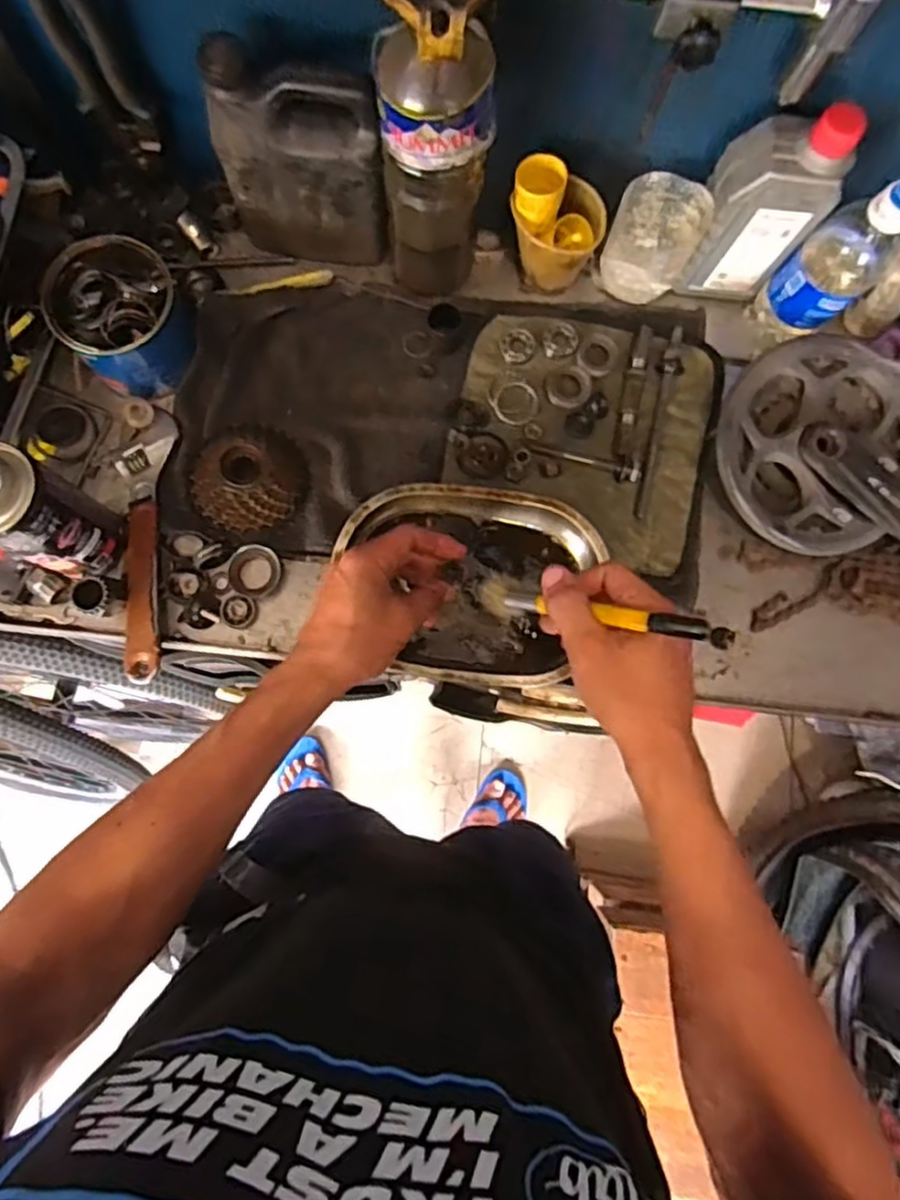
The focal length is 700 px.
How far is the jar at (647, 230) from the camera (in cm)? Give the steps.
Edge pixels: (678, 174), (627, 303)
Actual size: about 11.9 cm
Size in the image = sqrt((678 - 627)^2 + (303 - 174)^2) = 139 px
Distance = focal length * actual size / size in the image = 700 * 11.9 / 139 = 59.9 cm
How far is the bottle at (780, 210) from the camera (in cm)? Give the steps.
Edge pixels: (676, 291), (863, 109)
Actual size: about 20.7 cm
Size in the image = sqrt((863 - 676)^2 + (291 - 109)^2) = 261 px
Distance = focal length * actual size / size in the image = 700 * 20.7 / 261 = 55.5 cm
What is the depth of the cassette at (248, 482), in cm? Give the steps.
Edge pixels: (188, 482), (309, 482)
Actual size: about 10.3 cm
Size in the image = 309 - 188 = 121 px
Distance = focal length * actual size / size in the image = 700 * 10.3 / 121 = 59.6 cm
